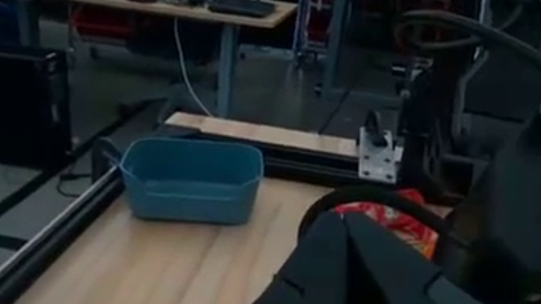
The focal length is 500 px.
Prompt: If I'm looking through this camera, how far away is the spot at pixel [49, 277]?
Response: 45.9 cm

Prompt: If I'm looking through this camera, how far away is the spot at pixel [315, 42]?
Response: 365.0 cm

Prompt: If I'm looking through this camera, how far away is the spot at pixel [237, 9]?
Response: 242.3 cm

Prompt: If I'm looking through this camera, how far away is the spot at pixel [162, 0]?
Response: 248.1 cm

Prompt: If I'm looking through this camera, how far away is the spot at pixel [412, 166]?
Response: 64.7 cm

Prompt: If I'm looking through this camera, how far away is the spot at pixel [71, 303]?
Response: 43.1 cm

